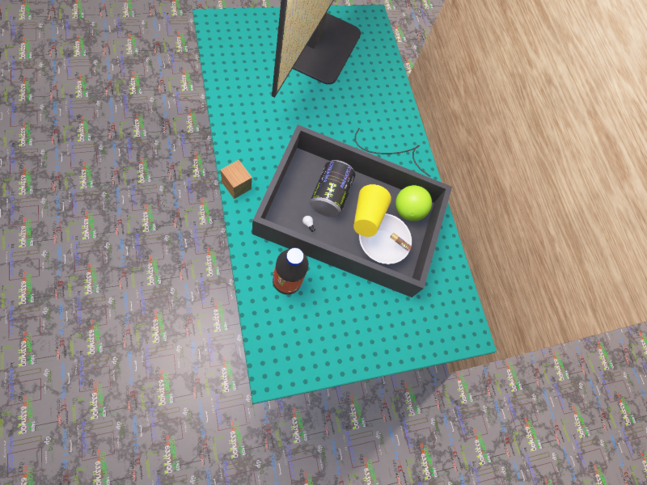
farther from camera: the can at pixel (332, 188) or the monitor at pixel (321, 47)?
The monitor
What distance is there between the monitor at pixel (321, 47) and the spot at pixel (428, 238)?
59.3 cm
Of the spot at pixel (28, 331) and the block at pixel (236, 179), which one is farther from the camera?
The spot at pixel (28, 331)
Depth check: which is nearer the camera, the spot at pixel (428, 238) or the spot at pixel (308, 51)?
The spot at pixel (428, 238)
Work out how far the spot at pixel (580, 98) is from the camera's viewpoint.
97.4 cm
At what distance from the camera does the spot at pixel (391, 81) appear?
126.8 cm
